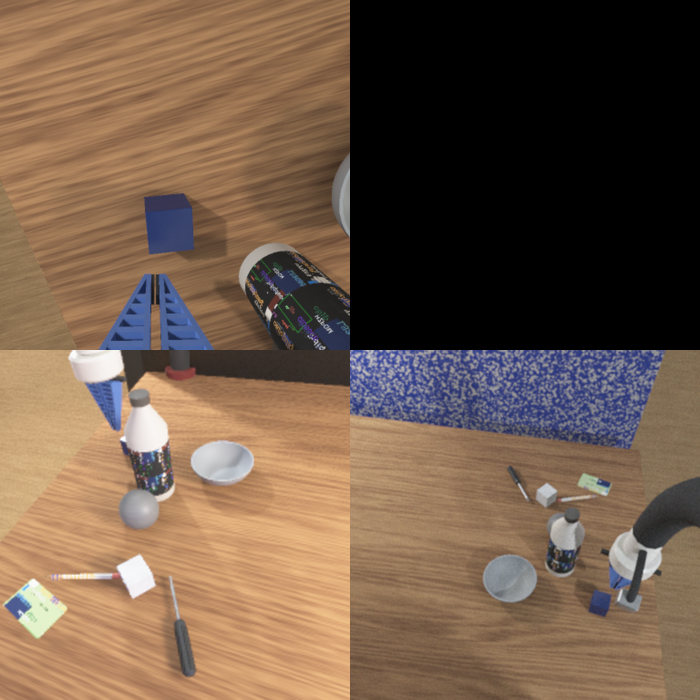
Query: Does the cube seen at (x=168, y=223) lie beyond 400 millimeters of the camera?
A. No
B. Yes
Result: A.
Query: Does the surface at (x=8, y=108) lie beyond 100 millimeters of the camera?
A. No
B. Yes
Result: B.
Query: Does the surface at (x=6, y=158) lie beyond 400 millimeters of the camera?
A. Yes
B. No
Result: B.
